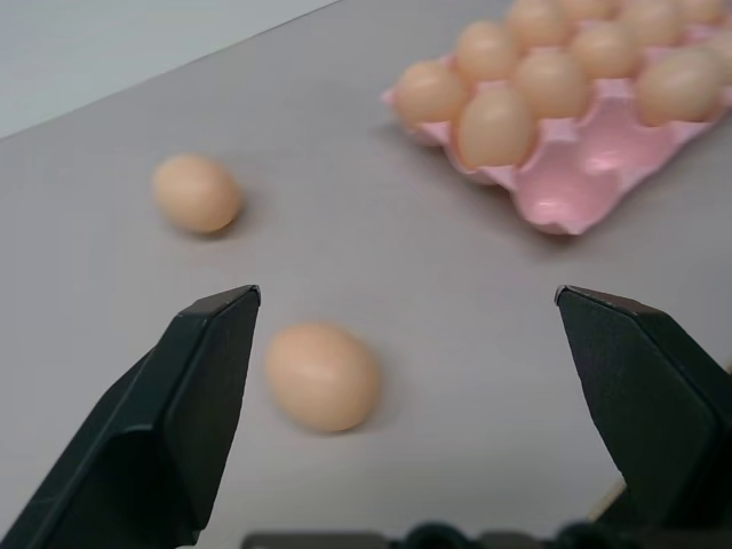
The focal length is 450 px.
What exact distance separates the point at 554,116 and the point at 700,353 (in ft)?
0.63

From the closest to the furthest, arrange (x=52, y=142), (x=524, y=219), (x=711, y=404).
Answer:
(x=711, y=404)
(x=524, y=219)
(x=52, y=142)

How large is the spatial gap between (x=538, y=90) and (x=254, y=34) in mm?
235

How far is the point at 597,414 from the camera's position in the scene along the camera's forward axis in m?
0.09

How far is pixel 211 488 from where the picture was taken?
0.07m

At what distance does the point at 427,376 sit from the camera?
187 millimetres

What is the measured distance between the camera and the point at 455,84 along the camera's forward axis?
0.786 ft

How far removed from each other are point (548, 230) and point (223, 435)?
0.594ft

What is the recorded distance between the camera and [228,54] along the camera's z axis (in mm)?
337

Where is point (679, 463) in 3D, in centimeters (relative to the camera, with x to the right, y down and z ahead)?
(4.6, 2.7, 6.5)

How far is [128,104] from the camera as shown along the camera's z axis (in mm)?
306

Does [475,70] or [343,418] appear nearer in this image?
[343,418]

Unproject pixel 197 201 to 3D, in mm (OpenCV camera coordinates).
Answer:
(-79, -35, 211)

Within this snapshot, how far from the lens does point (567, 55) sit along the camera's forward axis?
236 millimetres

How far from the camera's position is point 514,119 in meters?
0.22

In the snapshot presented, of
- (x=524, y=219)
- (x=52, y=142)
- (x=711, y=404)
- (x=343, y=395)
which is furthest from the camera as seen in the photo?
(x=52, y=142)

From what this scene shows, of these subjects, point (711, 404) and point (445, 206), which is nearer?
point (711, 404)

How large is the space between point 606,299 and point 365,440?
11.6 cm

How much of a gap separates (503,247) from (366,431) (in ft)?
0.37

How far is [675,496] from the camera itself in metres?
0.07

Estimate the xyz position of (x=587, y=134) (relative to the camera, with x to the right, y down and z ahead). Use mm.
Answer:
(118, -76, 239)

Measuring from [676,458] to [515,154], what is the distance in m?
0.18

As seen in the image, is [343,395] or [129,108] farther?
[129,108]
